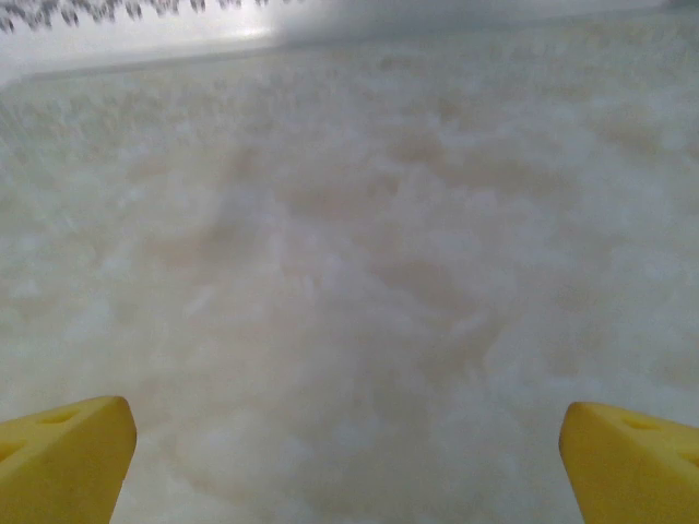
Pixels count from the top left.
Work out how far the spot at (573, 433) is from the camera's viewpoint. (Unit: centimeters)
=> That's 8.9 centimeters.
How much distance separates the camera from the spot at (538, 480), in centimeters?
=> The camera is 13.3 centimeters from the spot at (538, 480).
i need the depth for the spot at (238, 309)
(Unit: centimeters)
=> About 19.0 centimeters from the camera.
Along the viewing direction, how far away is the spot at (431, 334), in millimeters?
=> About 174 millimeters.
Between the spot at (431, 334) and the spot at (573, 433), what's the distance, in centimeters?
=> Roughly 8.6 centimeters.
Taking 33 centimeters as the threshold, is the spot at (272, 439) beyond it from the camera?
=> No
